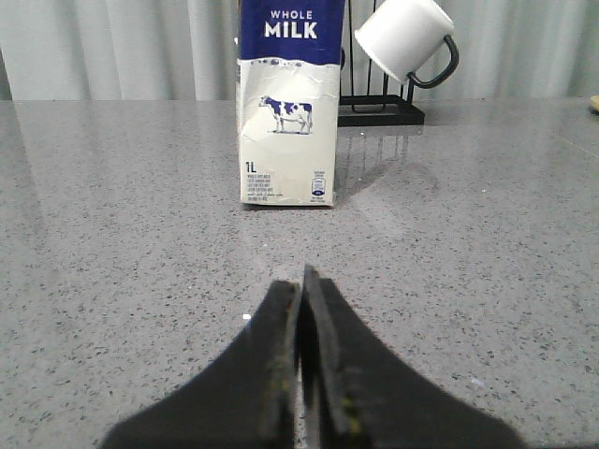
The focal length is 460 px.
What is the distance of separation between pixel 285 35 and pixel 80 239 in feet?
0.656

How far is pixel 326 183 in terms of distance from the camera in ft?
1.167

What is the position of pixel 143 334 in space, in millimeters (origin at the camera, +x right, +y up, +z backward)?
(-79, -66, -232)

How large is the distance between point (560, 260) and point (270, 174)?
20.4 cm

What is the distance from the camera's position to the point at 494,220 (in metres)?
0.349

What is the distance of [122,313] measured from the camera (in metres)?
0.246

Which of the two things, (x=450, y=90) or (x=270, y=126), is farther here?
(x=450, y=90)

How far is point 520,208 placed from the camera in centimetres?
36.8

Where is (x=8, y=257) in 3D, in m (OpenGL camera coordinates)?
(-0.188, -0.035, -0.299)

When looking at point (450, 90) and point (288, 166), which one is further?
point (450, 90)

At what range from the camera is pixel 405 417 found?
0.062 meters

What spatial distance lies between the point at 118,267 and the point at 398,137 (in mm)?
372

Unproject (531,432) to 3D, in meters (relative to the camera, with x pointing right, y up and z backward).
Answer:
(0.090, -0.089, -0.180)

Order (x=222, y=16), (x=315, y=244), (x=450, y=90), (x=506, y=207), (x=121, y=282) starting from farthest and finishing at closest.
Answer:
(x=450, y=90)
(x=222, y=16)
(x=506, y=207)
(x=315, y=244)
(x=121, y=282)

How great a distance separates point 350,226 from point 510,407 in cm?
16.9

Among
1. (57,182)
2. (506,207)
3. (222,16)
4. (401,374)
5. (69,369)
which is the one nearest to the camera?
(401,374)

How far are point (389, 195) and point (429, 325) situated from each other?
169 millimetres

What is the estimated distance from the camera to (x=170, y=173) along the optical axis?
0.441 m

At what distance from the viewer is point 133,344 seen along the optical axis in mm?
225

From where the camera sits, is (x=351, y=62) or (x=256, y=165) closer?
(x=256, y=165)

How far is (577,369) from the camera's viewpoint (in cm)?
21.1

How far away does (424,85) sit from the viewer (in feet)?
1.845

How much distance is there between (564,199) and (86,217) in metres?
0.384
